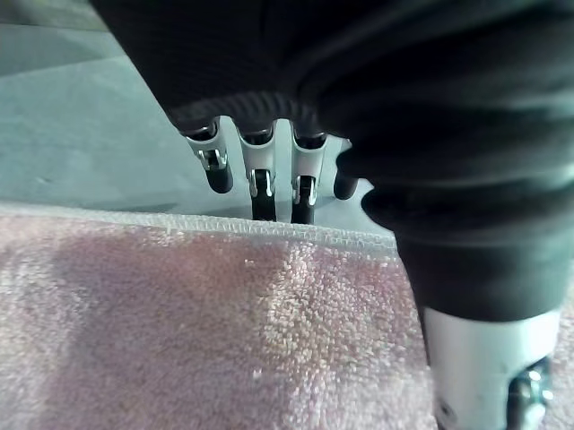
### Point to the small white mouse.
I can't find the small white mouse in this picture.

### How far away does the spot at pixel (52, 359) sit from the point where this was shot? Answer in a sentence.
It's roughly 4.9 inches from the lens.

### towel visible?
Yes

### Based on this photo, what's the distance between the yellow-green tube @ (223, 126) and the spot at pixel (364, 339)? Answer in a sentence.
I don't see a yellow-green tube.

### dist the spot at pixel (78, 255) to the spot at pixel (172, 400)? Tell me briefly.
Best guess: 3.5 inches.

